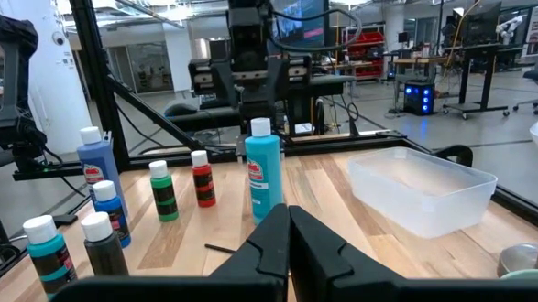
### Suppose a hand presses on the camera-view right side of the cyan bottle at x=47, y=247 and shoves it sideways; will the cyan bottle at x=47, y=247 go toward the gripper or away from the gripper?
away from the gripper

### If the white cap at x=38, y=227 were nudged away from the picture's centre line, which way would it travel, right or left?
left

